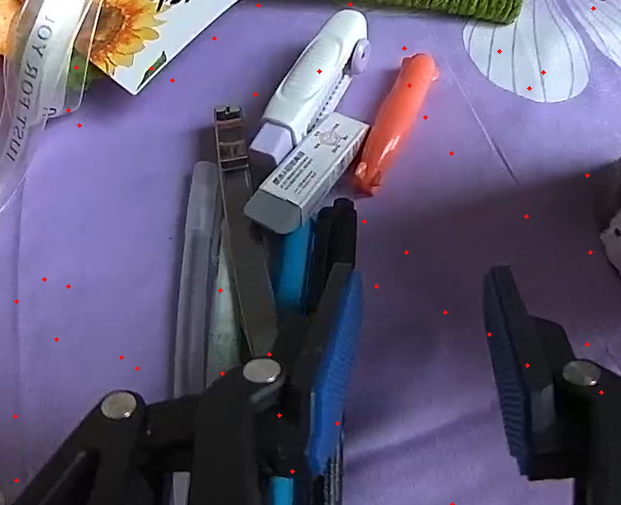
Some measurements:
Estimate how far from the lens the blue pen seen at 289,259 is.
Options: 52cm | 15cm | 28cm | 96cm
15cm
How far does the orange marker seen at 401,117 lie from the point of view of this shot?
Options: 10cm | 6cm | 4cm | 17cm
17cm
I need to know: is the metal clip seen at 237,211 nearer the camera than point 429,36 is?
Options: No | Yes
Yes
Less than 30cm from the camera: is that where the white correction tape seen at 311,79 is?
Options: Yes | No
Yes
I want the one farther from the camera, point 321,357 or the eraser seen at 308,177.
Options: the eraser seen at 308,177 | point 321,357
the eraser seen at 308,177
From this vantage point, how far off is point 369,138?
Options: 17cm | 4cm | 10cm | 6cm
17cm
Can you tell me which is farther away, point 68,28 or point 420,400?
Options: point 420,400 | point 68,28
point 68,28
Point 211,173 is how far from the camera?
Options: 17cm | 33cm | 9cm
17cm
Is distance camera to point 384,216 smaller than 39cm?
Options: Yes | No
Yes
